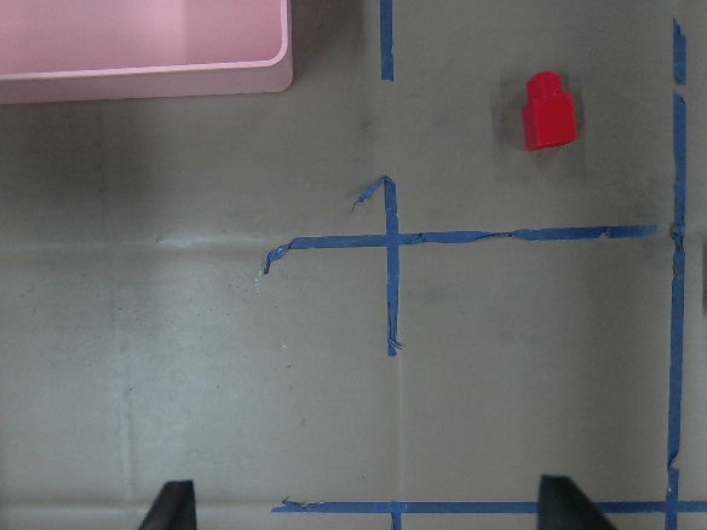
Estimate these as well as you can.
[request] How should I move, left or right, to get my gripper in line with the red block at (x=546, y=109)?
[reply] right
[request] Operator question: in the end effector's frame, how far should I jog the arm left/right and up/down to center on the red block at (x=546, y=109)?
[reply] Right 0.162 m, then up 0.165 m.
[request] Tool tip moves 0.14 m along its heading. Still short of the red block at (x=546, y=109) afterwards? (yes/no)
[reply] Yes.
